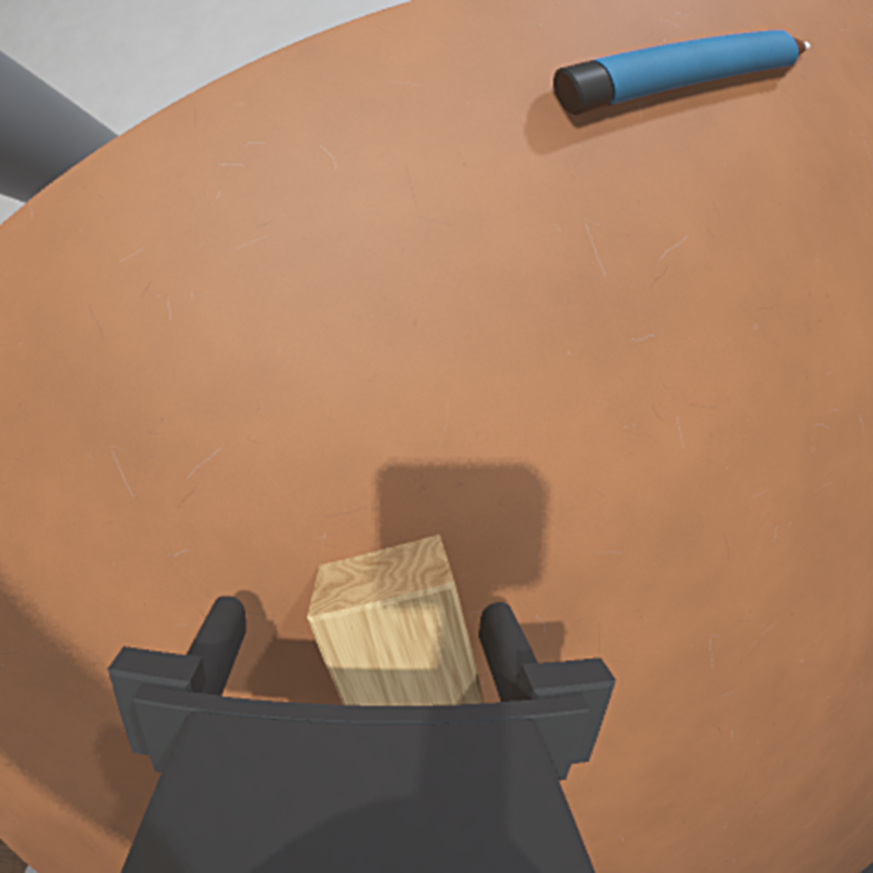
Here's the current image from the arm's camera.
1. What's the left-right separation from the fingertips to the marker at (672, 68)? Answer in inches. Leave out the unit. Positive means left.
-4
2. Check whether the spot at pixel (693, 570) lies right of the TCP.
yep
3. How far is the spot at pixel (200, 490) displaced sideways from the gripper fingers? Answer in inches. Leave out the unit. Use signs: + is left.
2
